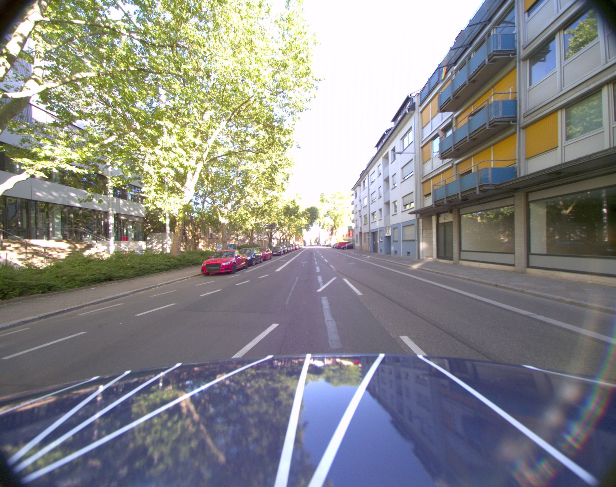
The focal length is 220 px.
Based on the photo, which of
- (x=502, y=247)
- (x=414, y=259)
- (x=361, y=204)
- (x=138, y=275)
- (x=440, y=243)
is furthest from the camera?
(x=361, y=204)

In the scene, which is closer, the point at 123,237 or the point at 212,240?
the point at 123,237

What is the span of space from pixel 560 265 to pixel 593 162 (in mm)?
3647

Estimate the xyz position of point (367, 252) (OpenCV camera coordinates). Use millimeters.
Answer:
(9004, 967, 33240)

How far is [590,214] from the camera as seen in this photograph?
12673 mm

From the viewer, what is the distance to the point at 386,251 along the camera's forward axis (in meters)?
26.1

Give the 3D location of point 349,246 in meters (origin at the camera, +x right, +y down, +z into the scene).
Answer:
(10.11, 0.25, 54.08)

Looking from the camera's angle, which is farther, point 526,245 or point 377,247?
point 377,247

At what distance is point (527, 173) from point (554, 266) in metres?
3.76

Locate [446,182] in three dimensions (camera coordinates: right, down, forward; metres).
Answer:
(7.32, -3.37, 11.53)

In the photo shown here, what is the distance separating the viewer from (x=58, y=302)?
687 centimetres

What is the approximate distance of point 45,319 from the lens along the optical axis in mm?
5459

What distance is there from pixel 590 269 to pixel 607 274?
1.35 ft

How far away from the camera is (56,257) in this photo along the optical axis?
13.1 metres

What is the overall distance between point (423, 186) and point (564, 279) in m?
10.9

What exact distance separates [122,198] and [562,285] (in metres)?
35.4

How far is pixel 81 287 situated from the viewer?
8167mm

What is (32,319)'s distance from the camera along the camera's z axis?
17.9 feet

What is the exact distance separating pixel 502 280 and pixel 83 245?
2560 centimetres

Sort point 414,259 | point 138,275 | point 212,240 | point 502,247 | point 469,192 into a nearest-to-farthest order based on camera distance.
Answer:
point 469,192
point 138,275
point 502,247
point 414,259
point 212,240

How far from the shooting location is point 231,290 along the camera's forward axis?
8333 mm

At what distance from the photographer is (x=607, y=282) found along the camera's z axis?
6432 millimetres

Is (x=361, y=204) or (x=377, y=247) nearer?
(x=377, y=247)
